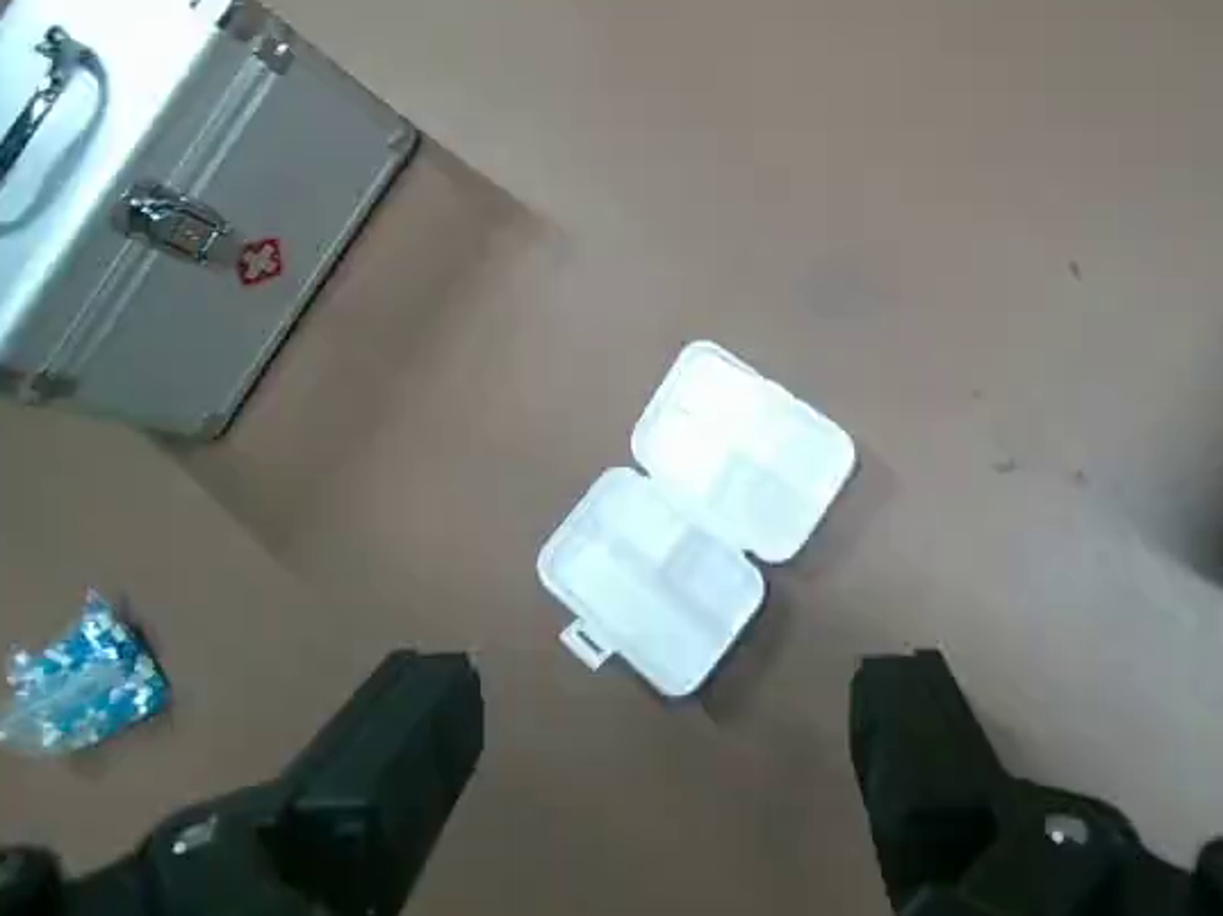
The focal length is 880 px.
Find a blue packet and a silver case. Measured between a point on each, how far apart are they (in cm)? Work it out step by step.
Blue packet: pixel (83, 668), depth ≈ 53.1 cm
Silver case: pixel (158, 183), depth ≈ 45.5 cm
Difference across the image ≈ 29.3 cm
Depth difference = 53.1 − 45.5 = 7.6 cm
Total distance = √(difference across the image² + depth difference²) = √(29.3² + 7.6²) = 30.3 cm
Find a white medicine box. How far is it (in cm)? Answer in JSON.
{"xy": [698, 520], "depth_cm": 44.7}
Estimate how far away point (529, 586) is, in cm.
48.4
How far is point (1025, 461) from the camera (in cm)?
41.8
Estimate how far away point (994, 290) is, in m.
0.44
